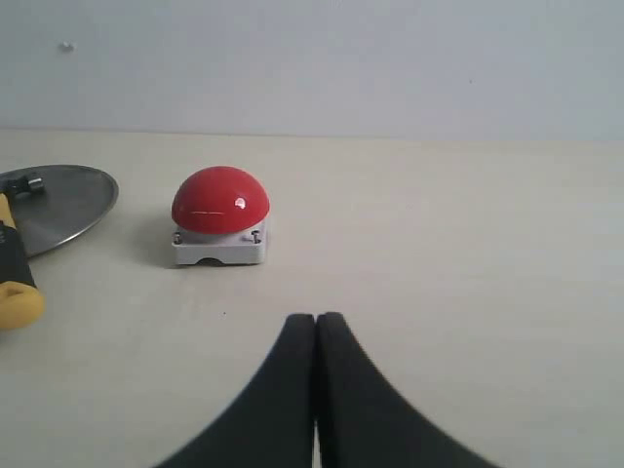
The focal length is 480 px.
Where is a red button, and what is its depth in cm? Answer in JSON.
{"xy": [219, 200], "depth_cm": 40.6}
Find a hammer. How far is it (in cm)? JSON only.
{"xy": [22, 304], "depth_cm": 33.7}
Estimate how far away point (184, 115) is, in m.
0.692
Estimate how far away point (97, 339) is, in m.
0.367
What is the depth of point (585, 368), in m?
0.339
